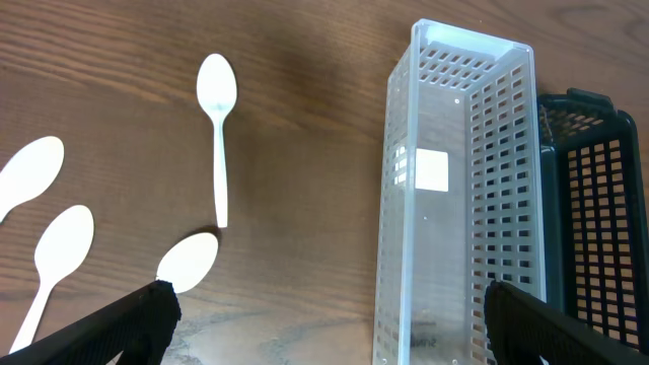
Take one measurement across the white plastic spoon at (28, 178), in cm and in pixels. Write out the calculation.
Actual size ≈ 3.8 cm
Edge pixels: (9, 160), (42, 192)
Size in pixels = √((42 - 9)² + (192 - 160)²) = 46 px
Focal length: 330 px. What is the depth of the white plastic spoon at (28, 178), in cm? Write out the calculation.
Depth = focal length × actual size / size in pixels = 330 × 3.8 / 46 = 27.3 cm
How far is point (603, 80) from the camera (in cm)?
46.4
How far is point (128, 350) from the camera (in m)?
0.08
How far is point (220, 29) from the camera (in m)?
0.34
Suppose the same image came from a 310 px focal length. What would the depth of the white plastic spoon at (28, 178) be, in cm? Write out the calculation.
Depth = focal length × actual size / size in pixels = 310 × 3.8 / 46 = 25.6 cm
